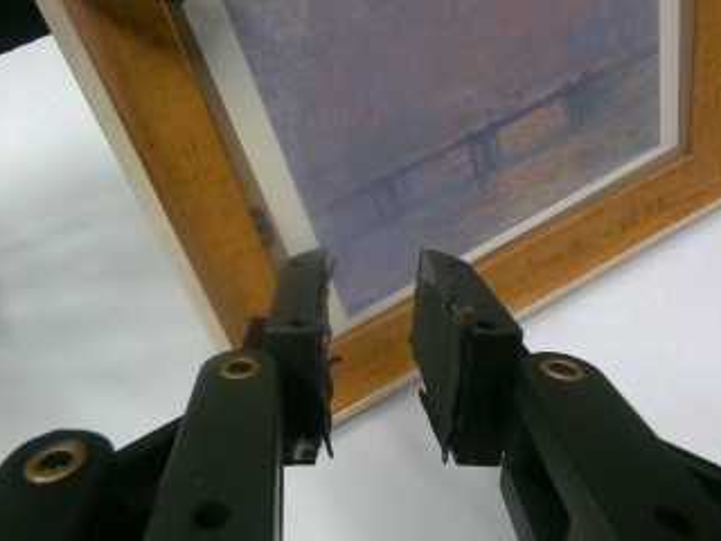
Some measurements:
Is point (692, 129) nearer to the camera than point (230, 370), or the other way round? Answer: Point (230, 370).
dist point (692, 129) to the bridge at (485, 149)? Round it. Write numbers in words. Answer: Eleven centimetres.
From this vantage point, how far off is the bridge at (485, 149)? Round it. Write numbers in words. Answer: Eighteen centimetres.
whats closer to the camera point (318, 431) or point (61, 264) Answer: Point (318, 431).
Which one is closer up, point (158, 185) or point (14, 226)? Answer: Point (158, 185).
